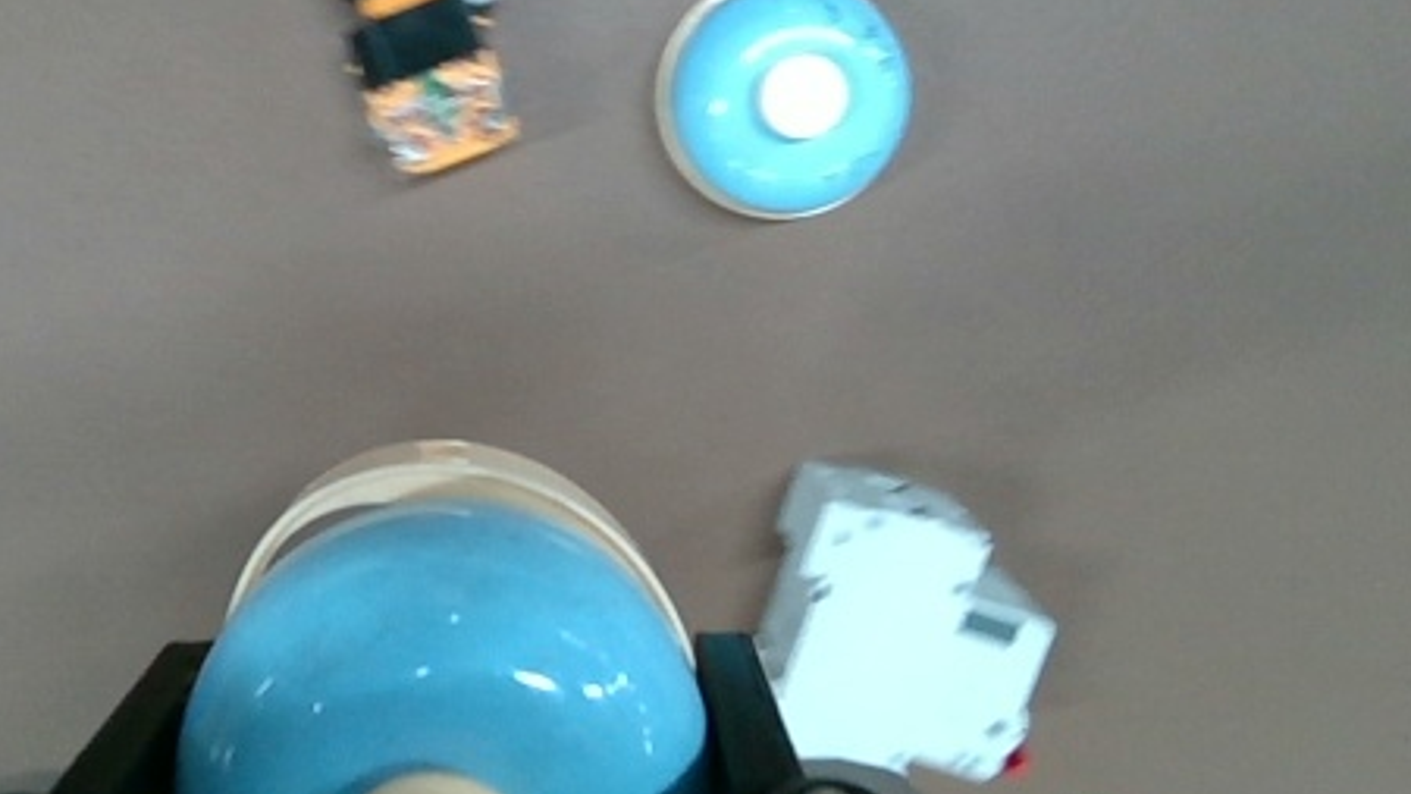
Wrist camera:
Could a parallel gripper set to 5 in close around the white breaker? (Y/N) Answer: Y
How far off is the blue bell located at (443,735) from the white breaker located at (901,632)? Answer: 8.7 in
